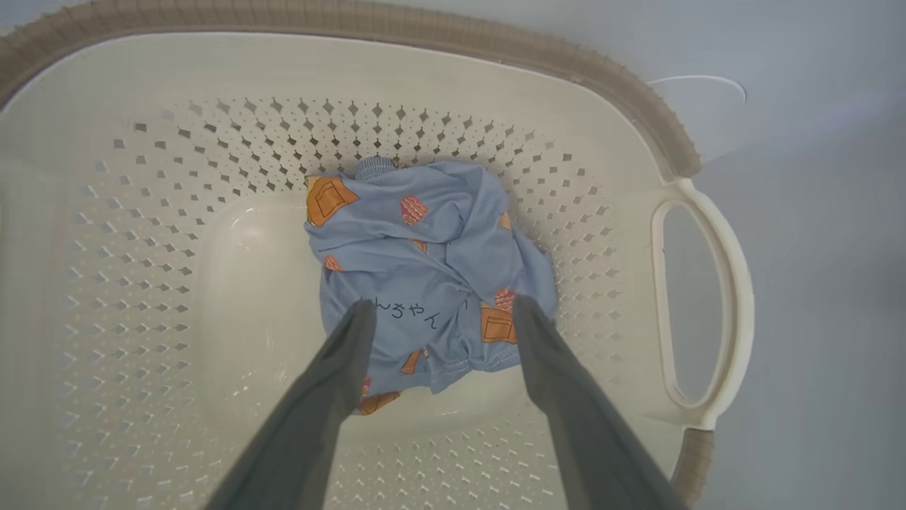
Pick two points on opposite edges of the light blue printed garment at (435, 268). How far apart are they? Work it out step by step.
Real size ≈ 14.7 cm
Endpoints: (320, 290), (538, 249)
Size in the image = √((538 − 320)² + (290 − 249)²) = 222 px
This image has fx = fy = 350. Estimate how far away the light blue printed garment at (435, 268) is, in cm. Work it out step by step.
Depth = focal length × real size ÷ size in the image = 350 × 14.7 ÷ 222 = 23.2 cm
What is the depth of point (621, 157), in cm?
17.5
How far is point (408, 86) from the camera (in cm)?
16.1
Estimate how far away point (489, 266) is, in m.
0.225
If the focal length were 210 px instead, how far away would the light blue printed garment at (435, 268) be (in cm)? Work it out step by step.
Depth = focal length × real size ÷ size in the image = 210 × 14.7 ÷ 222 = 13.9 cm
